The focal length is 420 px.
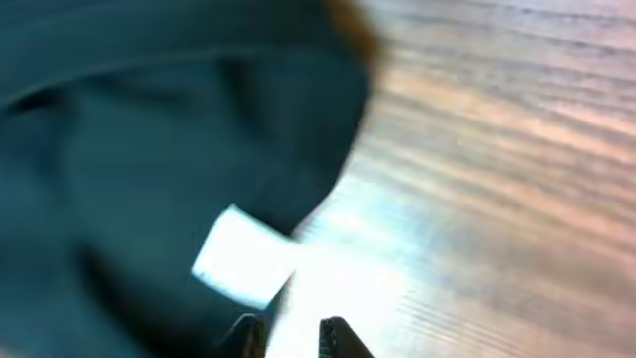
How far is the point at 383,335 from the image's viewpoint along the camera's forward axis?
0.199 m

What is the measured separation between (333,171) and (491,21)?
3.00 inches

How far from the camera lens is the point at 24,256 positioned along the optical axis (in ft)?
0.630

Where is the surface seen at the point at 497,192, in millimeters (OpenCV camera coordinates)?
(67, 5, 160)

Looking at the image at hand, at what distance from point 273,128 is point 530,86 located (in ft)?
0.299

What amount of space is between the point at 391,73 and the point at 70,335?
195 millimetres

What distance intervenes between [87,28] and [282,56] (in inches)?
3.12

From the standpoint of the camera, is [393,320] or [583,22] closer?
[583,22]

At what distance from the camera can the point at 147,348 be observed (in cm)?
20.0

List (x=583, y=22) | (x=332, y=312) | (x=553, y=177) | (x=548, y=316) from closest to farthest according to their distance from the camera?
(x=583, y=22), (x=553, y=177), (x=548, y=316), (x=332, y=312)

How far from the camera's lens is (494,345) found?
0.614 ft

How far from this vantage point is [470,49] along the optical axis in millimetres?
142

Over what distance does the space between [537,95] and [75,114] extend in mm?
178

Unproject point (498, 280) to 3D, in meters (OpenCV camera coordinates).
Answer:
(0.074, 0.042, 0.174)

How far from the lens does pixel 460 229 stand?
0.554ft

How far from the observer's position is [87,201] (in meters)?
0.182

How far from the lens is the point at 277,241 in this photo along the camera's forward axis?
18.5 cm

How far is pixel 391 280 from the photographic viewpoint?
0.185 metres

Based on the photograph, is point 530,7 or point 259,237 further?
point 259,237

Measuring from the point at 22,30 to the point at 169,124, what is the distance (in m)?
0.072

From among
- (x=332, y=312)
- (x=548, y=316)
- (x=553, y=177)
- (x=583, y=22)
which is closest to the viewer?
(x=583, y=22)

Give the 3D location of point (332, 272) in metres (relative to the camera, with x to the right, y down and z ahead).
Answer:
(0.006, 0.043, 0.191)

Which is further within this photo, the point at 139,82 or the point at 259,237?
the point at 259,237
